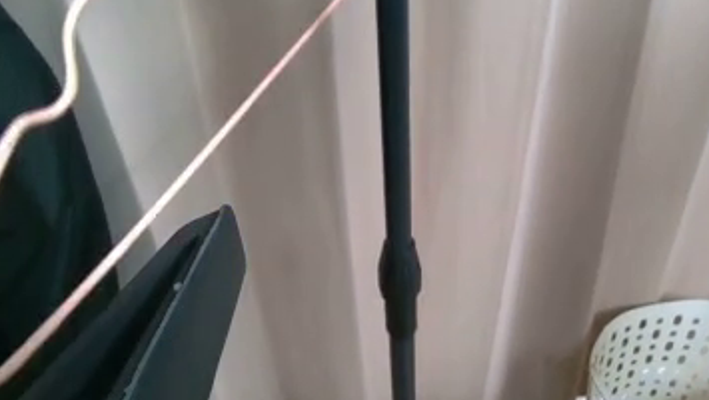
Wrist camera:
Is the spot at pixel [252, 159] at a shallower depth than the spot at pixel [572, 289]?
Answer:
Yes.
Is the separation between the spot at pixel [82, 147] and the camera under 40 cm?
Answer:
No.
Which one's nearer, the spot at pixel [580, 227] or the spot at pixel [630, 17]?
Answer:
spot at pixel [630, 17]
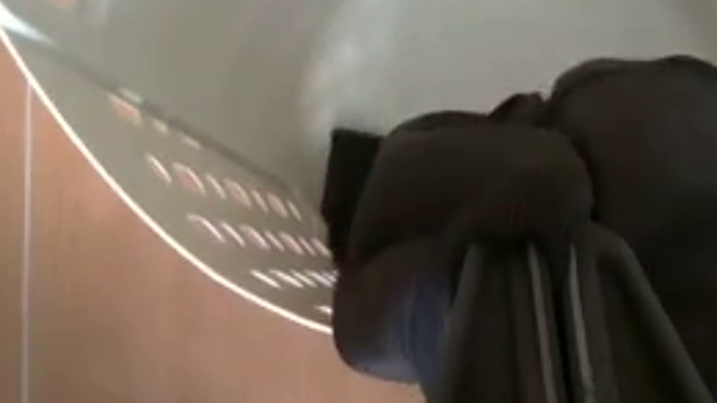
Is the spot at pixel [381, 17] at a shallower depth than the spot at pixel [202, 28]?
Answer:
No.
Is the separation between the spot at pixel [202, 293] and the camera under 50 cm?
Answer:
No.
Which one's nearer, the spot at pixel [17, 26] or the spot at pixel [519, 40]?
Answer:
spot at pixel [17, 26]
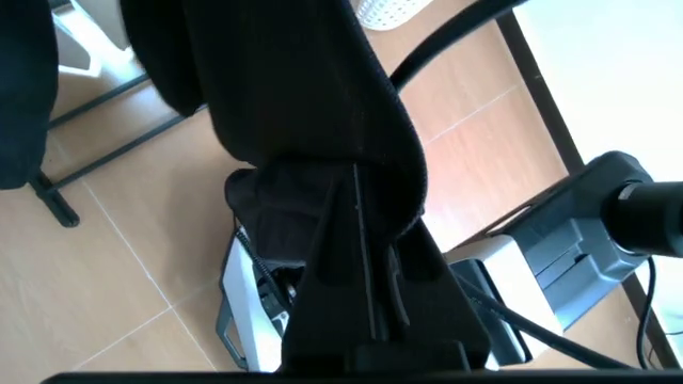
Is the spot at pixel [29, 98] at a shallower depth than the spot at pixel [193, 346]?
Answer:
Yes.
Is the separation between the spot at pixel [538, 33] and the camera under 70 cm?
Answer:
No.
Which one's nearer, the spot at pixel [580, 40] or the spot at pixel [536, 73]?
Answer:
spot at pixel [580, 40]
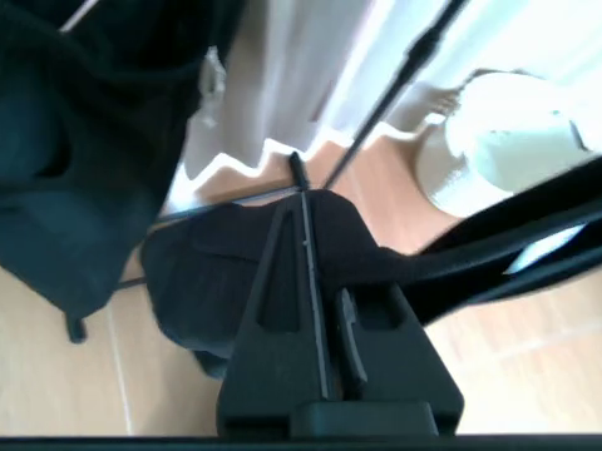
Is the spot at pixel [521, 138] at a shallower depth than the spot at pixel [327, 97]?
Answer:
No.
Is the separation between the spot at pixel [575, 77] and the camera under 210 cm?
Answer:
Yes.
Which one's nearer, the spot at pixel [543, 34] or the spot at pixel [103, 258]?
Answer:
spot at pixel [103, 258]
